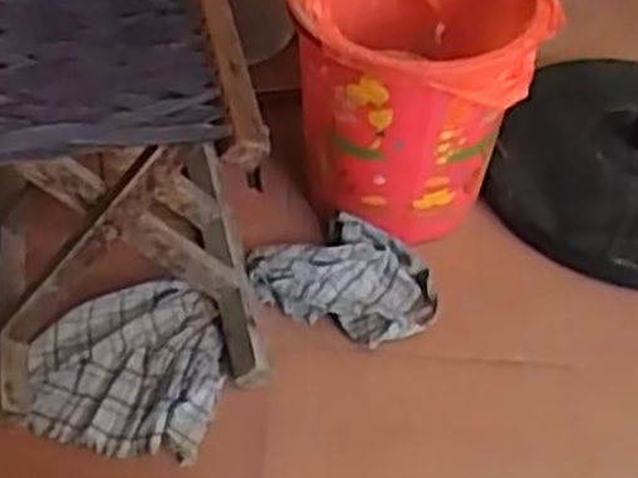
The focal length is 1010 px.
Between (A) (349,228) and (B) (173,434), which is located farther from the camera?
(A) (349,228)

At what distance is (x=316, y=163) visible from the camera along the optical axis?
105.1 centimetres

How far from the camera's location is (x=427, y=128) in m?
0.95

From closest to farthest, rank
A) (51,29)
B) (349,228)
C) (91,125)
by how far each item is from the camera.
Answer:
(91,125) → (51,29) → (349,228)

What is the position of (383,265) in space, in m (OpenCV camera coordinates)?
(0.066, 0.027, 1.046)

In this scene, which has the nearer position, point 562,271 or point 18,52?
point 18,52

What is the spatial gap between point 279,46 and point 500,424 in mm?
544

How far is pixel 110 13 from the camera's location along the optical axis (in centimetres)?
84.9

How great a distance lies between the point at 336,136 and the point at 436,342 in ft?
0.74

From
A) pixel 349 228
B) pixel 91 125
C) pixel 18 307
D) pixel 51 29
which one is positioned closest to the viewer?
pixel 91 125

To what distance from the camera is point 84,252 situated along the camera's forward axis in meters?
0.89

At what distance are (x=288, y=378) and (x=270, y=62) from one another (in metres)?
0.45

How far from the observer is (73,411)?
924 mm

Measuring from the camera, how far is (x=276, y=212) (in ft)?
3.65

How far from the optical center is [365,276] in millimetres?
1032

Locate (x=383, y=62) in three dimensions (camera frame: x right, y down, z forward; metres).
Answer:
(0.056, -0.155, 0.885)

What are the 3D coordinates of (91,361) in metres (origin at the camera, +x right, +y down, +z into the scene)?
(-0.216, 0.116, 0.960)

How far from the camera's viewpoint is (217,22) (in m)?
0.84

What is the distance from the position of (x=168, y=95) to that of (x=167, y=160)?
2.91 inches

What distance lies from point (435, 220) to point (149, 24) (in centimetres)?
38.6

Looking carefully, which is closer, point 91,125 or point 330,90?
point 91,125

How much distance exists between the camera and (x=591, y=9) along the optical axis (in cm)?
147.0

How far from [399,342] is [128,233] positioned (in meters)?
0.29
